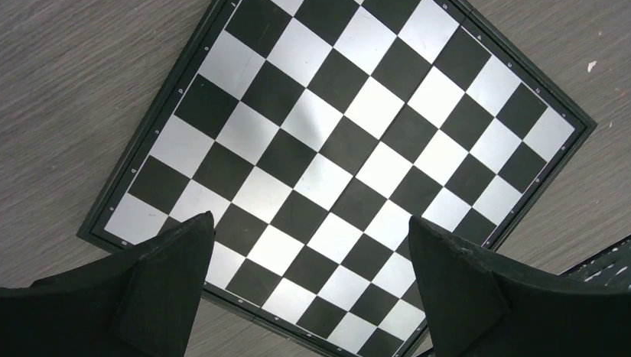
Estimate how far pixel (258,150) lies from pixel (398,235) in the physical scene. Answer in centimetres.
14.1
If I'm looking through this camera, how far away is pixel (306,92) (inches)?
9.9
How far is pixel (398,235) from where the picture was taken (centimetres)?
29.0
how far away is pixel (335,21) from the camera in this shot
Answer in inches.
9.5
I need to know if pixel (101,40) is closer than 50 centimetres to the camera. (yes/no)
yes
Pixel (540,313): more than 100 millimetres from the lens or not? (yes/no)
no
